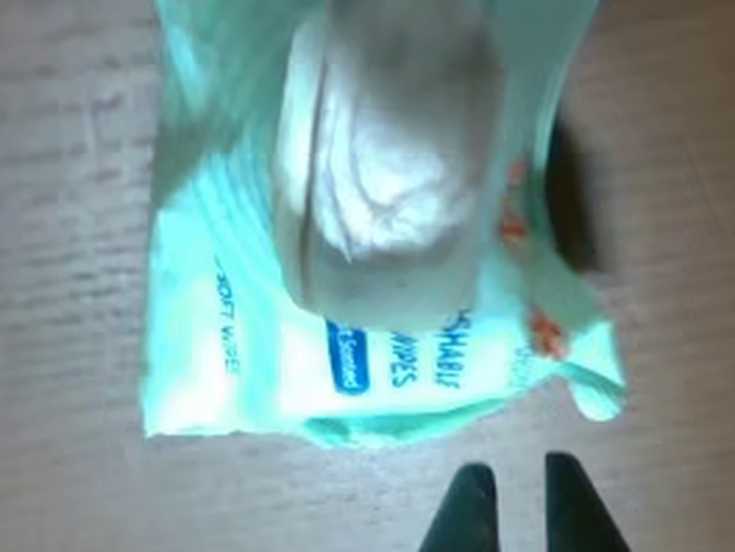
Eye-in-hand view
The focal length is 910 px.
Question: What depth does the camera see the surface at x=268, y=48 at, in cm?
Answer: 10.2 cm

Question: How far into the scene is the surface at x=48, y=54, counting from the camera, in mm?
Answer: 131 mm

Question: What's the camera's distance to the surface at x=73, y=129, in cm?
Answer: 13.8 cm

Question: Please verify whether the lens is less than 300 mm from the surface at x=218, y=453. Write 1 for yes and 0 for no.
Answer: 1

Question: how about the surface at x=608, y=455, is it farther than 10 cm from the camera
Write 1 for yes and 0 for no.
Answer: 1

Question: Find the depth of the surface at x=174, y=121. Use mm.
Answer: 130 mm

